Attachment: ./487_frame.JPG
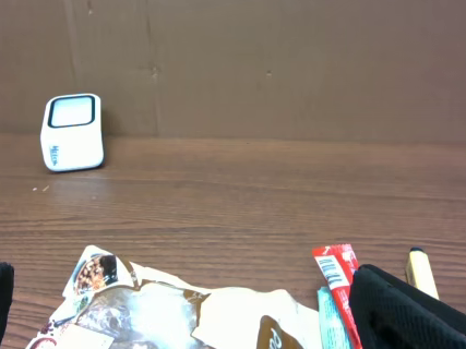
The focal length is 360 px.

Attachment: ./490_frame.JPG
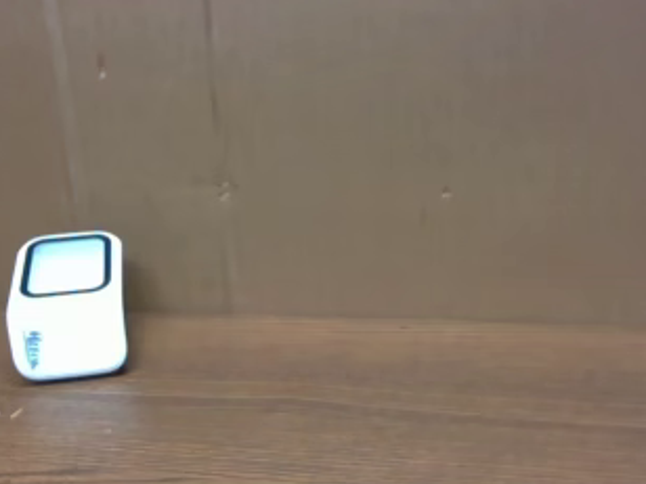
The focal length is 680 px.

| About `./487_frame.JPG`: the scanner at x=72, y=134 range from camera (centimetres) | 52.4 |
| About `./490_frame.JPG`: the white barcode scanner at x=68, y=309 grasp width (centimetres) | 9.0 |
